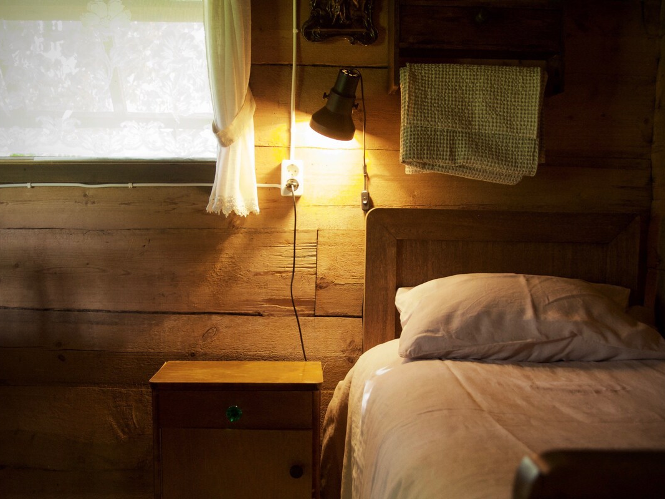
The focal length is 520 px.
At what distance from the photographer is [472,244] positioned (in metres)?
1.69

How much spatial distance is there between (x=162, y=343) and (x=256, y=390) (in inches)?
19.2

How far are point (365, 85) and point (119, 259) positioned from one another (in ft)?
3.26

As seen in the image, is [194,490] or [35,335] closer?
[194,490]

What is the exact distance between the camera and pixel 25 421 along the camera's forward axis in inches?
68.0

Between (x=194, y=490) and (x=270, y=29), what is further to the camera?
(x=270, y=29)

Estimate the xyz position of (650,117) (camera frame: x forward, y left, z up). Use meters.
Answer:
(1.75, -1.07, 0.44)

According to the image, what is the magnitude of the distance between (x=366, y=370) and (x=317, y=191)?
606 mm

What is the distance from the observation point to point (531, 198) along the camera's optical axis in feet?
5.70

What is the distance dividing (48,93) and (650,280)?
2.06 meters

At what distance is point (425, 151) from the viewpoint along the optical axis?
1.55 meters

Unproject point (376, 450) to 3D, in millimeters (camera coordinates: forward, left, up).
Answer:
(1036, -87, -402)

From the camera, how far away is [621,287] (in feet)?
5.44

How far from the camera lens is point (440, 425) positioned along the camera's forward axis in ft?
3.00

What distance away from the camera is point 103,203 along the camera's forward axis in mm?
1692

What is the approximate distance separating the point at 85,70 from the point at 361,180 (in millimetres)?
940

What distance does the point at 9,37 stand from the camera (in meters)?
1.60

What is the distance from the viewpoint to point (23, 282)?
171 centimetres

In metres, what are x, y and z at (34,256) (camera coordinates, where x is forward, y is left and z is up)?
(1.70, 0.98, -0.02)

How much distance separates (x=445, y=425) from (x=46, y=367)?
141 centimetres

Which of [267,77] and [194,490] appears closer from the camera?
[194,490]
